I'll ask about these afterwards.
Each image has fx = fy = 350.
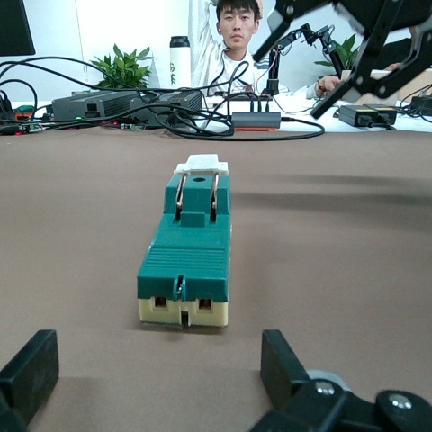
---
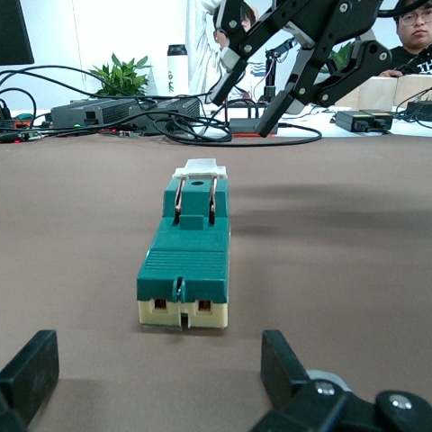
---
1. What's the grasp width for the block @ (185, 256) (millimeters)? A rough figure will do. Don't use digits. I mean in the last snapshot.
forty-three millimetres
